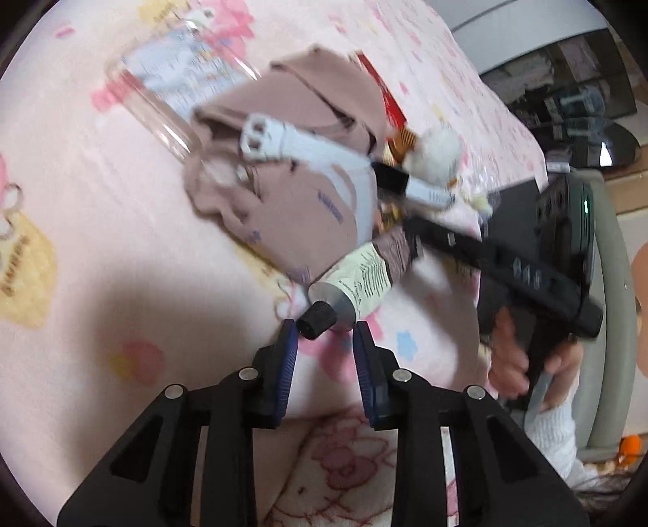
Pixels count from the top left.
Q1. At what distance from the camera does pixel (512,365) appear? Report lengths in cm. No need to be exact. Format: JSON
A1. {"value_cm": 14}

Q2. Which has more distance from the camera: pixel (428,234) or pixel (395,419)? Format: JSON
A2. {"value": "pixel (428,234)"}

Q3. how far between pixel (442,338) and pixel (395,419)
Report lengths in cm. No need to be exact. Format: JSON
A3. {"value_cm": 15}

